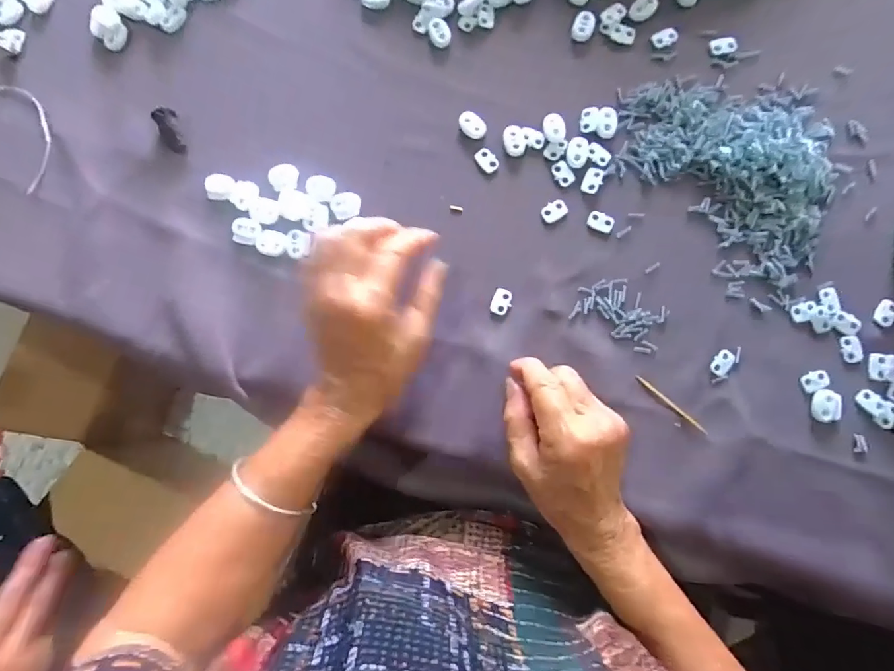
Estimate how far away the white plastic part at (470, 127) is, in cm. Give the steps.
Edge pixels: (472, 111), (472, 139)
Actual size ≈ 2.2 cm
Apparent size = 139 - 111 = 28 px
Focal length ≈ 480 px
Depth = focal length * actual size / apparent size = 480 * 2.2 / 28 = 37.7 cm
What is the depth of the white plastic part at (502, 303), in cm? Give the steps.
Edge pixels: (501, 287), (501, 316)
Actual size ≈ 2.1 cm
Apparent size = 316 - 287 = 29 px
Depth = focal length * actual size / apparent size = 480 * 2.1 / 29 = 34.8 cm
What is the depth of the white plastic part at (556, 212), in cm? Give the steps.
Edge pixels: (542, 219), (565, 204)
Actual size ≈ 2.1 cm
Apparent size = sqrt((565 - 542)^2 + (219 - 204)^2) = 27 px
Depth = focal length * actual size / apparent size = 480 * 2.1 / 27 = 37.3 cm
